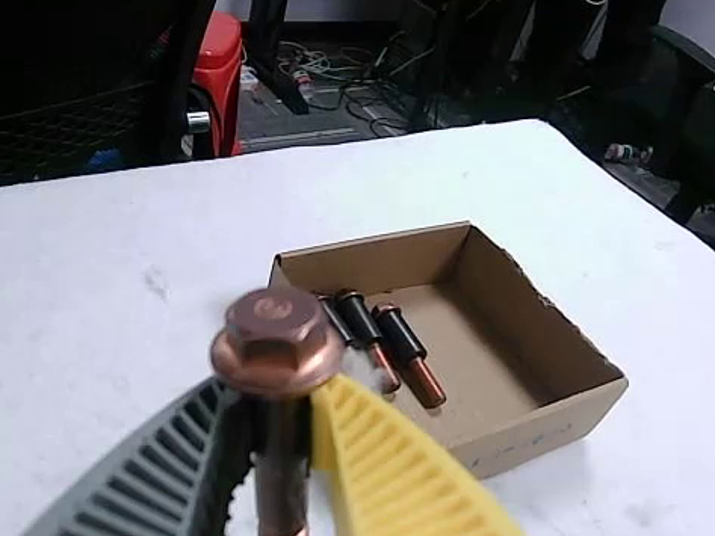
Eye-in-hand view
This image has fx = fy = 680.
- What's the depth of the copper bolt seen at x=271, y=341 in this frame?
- 10.7 centimetres
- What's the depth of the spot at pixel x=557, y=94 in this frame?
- 218.7 centimetres
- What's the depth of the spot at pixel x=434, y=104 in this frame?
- 226.5 centimetres
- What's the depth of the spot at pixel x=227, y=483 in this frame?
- 10.1 centimetres
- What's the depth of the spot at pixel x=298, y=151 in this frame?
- 61.0 centimetres
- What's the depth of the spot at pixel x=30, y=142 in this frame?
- 64.5 centimetres
